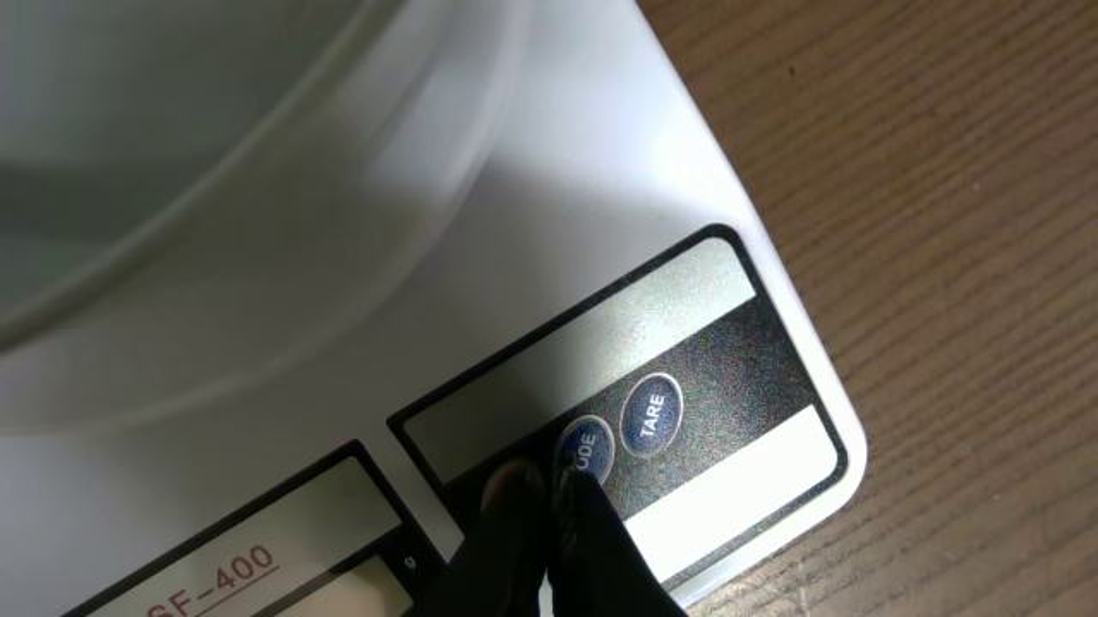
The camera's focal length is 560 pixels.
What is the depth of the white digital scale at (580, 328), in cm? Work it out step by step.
Real span ≈ 12.7 cm
Opposite edges: (34, 324), (795, 294)
Apparent span = √((795 - 34)² + (324 - 294)²) = 762 px
Distance from the camera = focal length × real span / apparent span = 560 × 12.7 / 762 = 9.3 cm
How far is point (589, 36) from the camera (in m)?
0.09
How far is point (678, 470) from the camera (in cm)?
10.1
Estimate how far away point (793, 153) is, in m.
0.12
